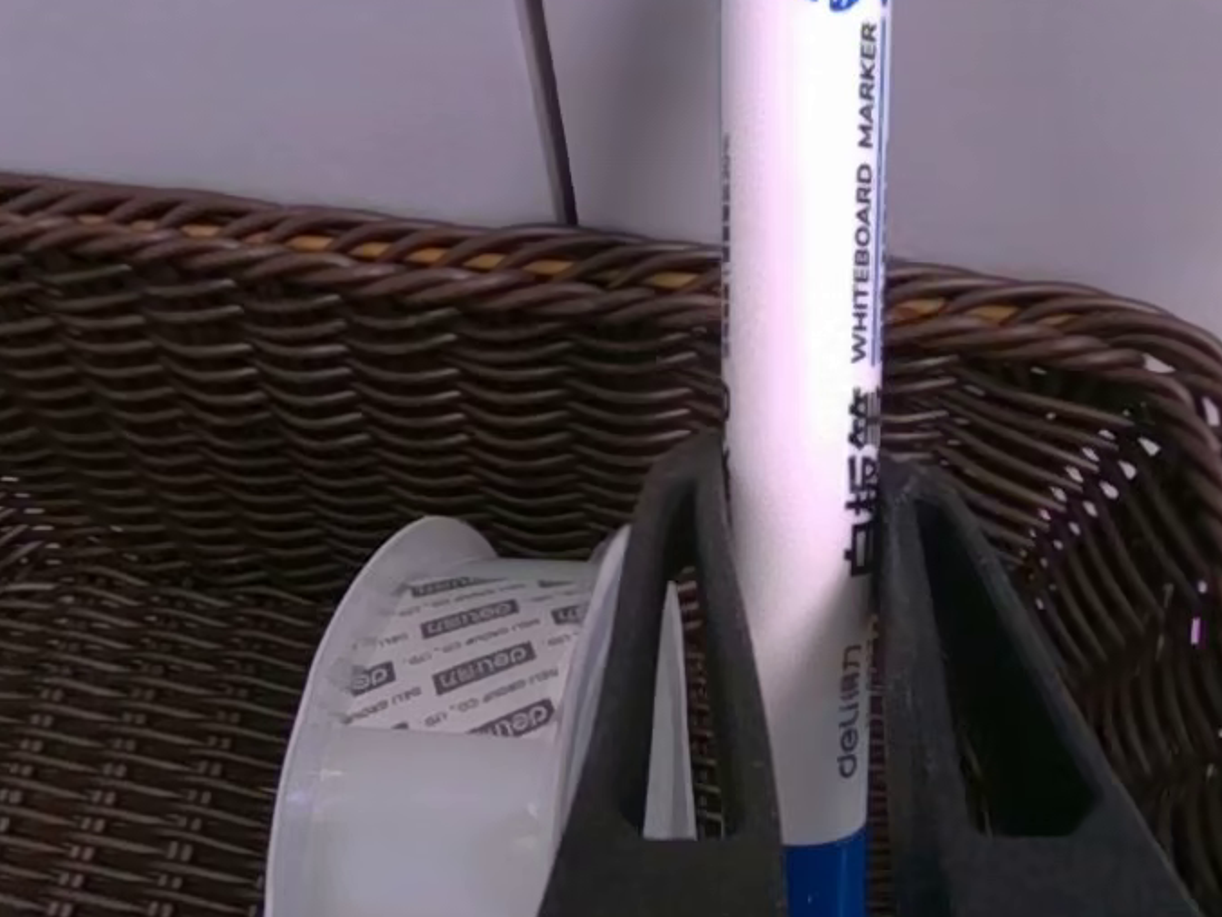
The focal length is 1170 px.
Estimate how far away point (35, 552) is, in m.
0.277
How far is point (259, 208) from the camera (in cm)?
20.5
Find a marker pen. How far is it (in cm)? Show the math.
Location: (808, 217)
Edge pixels: (725, 447), (879, 447)
Size in the image = 879 - 725 = 154 px
Actual size ~ 1.5 cm
Depth = focal length * actual size / size in the image = 1170 * 1.5 / 154 = 11.4 cm
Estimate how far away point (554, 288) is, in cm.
19.8
